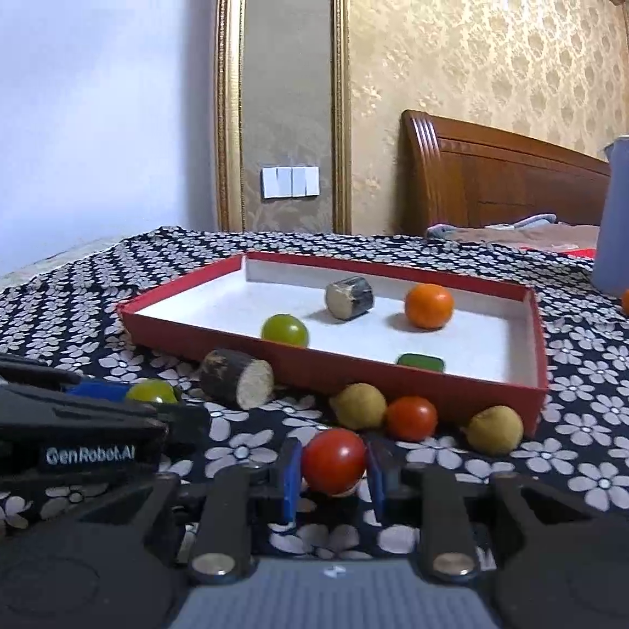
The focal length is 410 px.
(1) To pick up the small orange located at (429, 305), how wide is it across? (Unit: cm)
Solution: 4.1 cm
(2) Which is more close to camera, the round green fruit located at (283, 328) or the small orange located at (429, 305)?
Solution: The round green fruit
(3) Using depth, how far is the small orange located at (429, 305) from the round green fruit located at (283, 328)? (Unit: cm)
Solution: 12.6 cm
